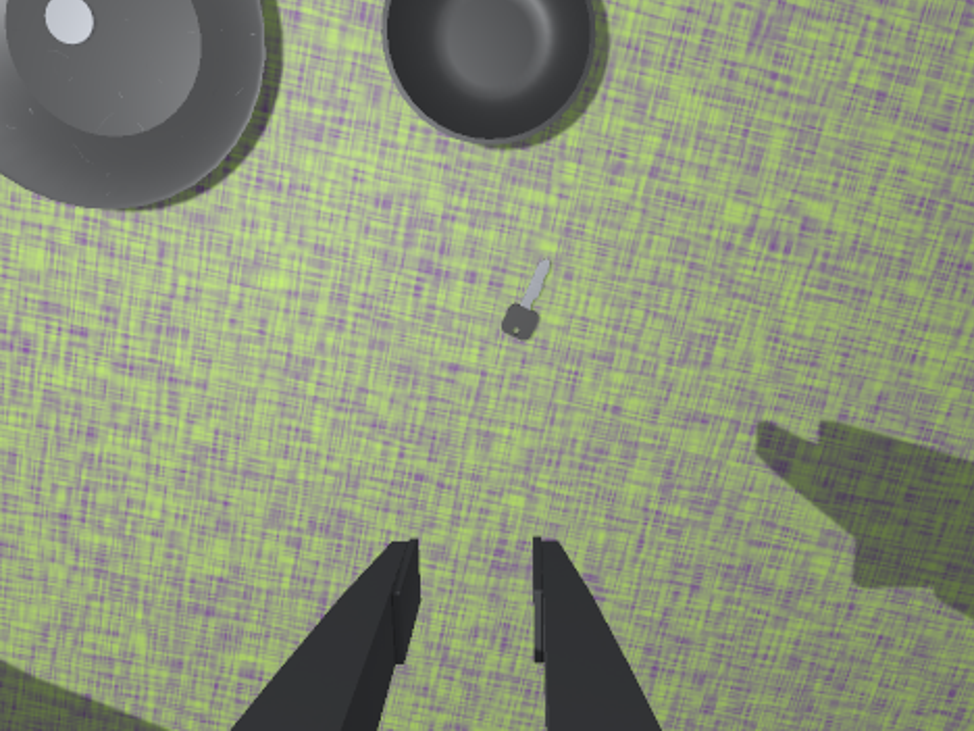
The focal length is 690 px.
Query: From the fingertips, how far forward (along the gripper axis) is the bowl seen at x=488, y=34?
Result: About 298mm.
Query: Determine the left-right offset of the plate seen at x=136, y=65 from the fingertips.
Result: Roughly 210mm to the left.
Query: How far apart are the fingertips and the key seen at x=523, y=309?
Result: approx 299mm
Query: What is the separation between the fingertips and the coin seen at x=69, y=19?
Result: roughly 413mm
